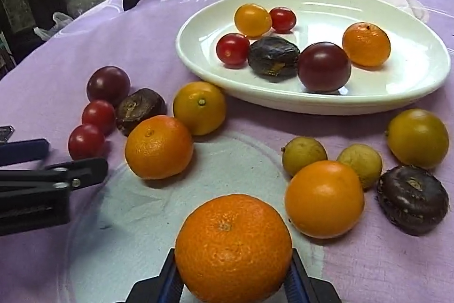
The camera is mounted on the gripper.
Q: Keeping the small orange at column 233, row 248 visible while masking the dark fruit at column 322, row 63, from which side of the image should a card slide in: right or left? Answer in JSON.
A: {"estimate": "right"}
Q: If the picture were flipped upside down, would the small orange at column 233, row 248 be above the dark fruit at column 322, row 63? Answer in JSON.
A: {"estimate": "yes"}
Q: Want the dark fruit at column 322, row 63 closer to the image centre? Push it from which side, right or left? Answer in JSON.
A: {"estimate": "right"}
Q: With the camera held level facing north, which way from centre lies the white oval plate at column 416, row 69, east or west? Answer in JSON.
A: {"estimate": "east"}
